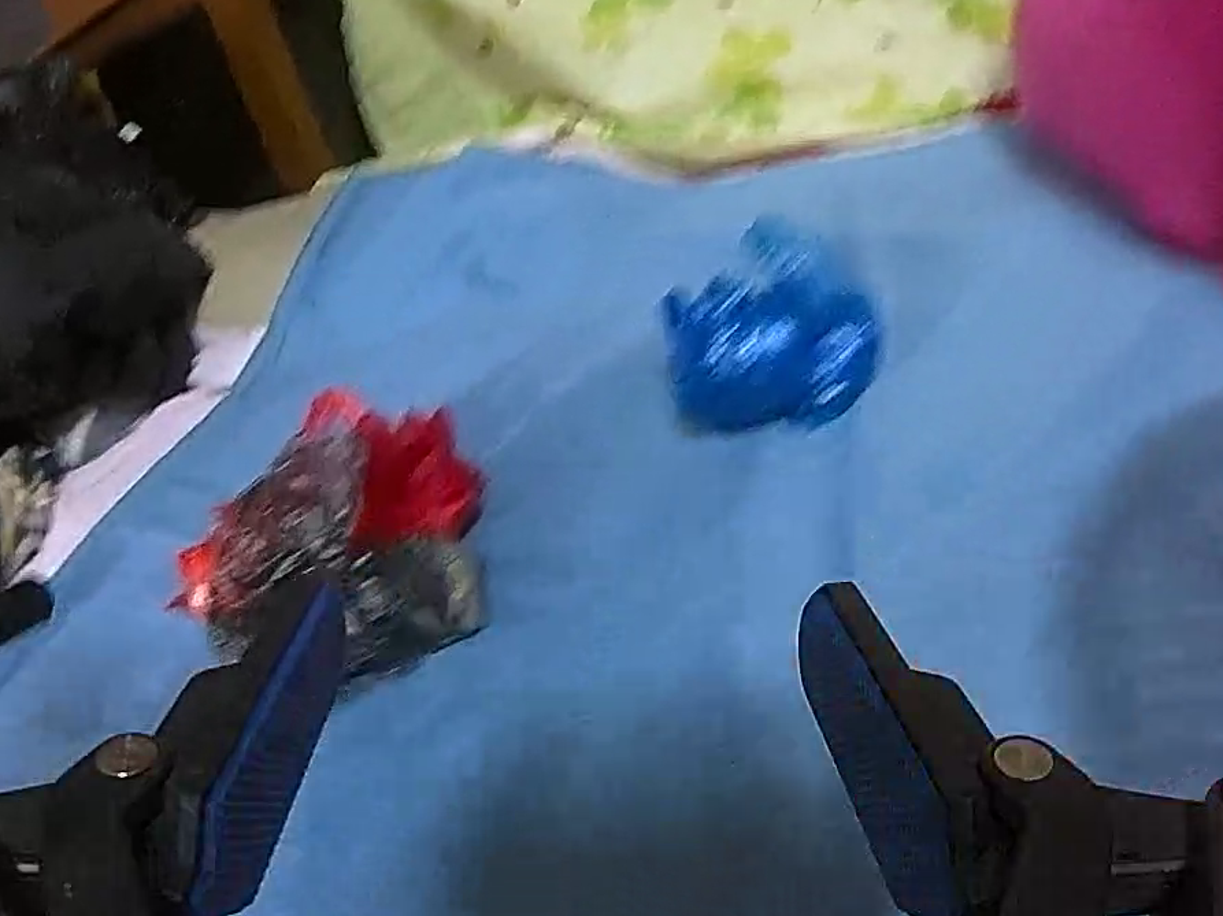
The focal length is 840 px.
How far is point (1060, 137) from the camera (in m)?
0.493
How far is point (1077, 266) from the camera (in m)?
0.406
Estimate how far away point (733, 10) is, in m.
0.870
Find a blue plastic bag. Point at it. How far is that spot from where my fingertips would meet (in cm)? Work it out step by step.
Where the fingertips would meet: pixel (570, 590), depth ≈ 12.9 cm
Blue plastic bag: pixel (779, 340), depth ≈ 35.6 cm
Forward = object depth - fingertip depth = 35.6 - 12.9 = 22.7 cm
Right of the fingertips ≈ 9.3 cm
Down from the fingertips ≈ -4.5 cm
Total distance = √(forward² + right² + down²) = √(22.7² + 9.3² + (-4.5)²) = 24.9 cm
